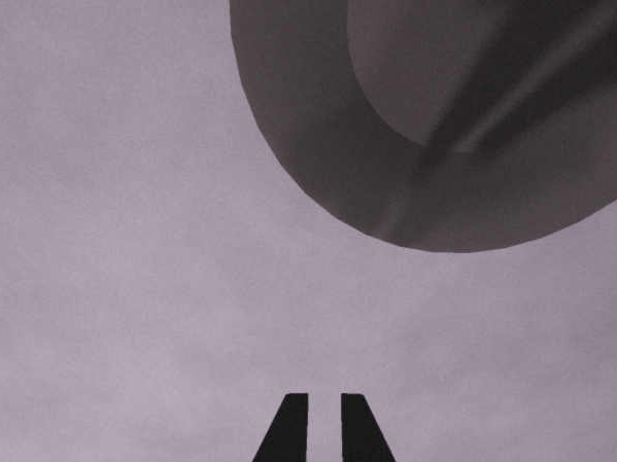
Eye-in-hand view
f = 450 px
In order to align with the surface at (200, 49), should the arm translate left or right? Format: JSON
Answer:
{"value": "left"}
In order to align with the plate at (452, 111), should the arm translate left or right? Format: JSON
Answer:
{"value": "right"}
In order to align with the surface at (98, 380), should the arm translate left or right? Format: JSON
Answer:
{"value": "left"}
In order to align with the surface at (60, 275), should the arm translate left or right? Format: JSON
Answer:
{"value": "left"}
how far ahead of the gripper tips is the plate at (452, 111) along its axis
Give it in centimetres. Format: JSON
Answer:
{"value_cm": 6.5}
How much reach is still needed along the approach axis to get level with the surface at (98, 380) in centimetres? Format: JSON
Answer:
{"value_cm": 5.3}
